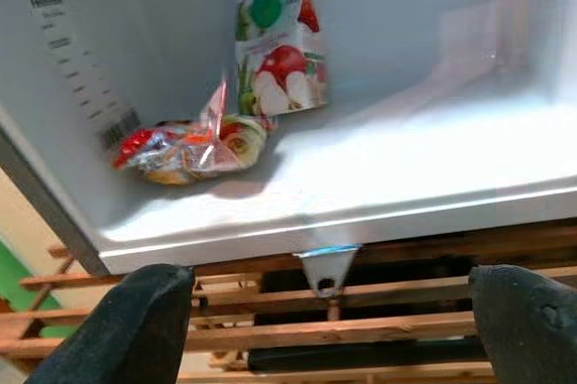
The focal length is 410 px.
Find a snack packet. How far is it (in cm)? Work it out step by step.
Pixel: (278, 37)
Edges: (237, 57), (324, 57)
Size in pixels = 324 - 237 = 87 px
True size ~ 7.7 cm
Distance = focal length * true size / size in pixels = 410 * 7.7 / 87 = 36.3 cm
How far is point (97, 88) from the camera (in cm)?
31.0
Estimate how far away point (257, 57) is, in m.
0.352
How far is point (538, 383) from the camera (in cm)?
7.4
